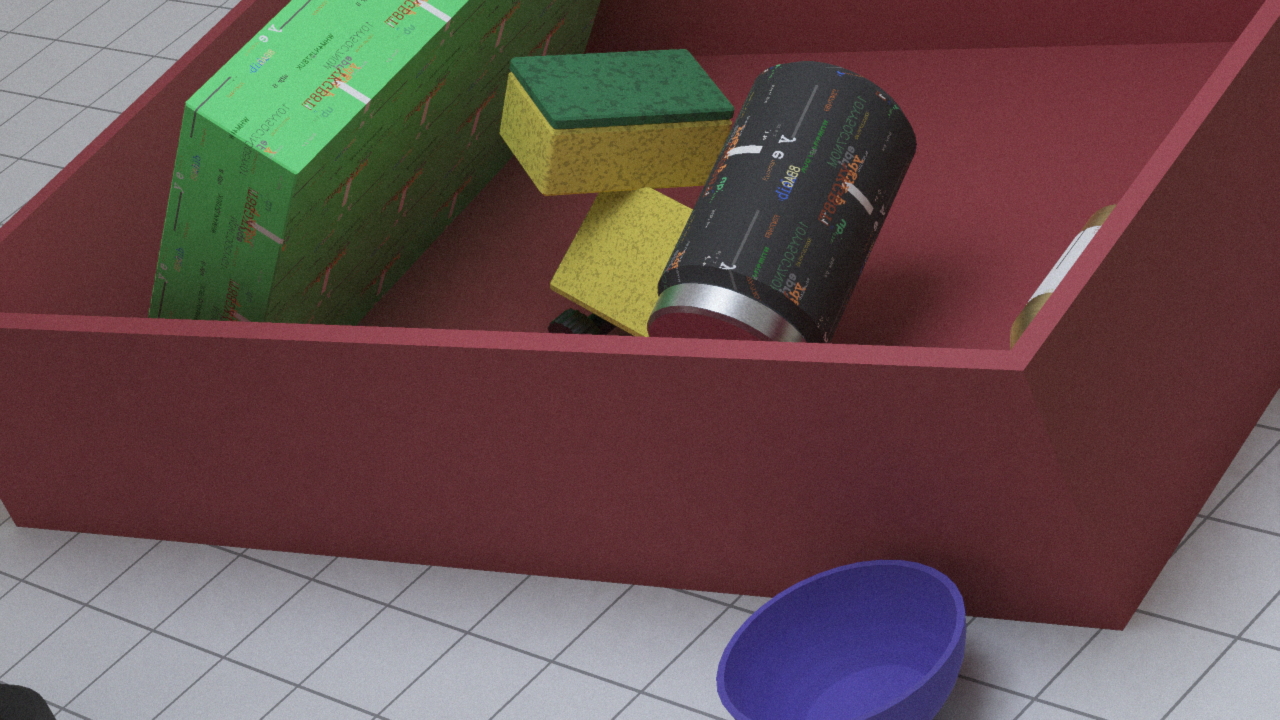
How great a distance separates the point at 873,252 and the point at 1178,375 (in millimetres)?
278

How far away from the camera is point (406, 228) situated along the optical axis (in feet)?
5.420

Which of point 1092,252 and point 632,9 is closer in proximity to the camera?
point 1092,252

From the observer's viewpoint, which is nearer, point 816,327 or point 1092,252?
point 1092,252

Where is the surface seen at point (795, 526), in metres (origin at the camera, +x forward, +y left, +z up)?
(1.327, -0.059, -0.064)

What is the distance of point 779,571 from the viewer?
135.0 centimetres

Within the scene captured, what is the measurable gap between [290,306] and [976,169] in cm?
31.6

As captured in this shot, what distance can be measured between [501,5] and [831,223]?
252mm

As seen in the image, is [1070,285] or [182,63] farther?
[182,63]

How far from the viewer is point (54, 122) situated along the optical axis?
2018mm

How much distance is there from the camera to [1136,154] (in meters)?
1.532

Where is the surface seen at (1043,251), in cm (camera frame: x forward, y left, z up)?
(149.4, -17.4, 4.7)

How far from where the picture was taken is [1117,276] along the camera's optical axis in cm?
125.4

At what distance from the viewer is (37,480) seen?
1601mm

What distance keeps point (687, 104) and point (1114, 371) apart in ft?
1.031

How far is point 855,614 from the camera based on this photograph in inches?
51.20

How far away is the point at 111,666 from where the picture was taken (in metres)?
1.503
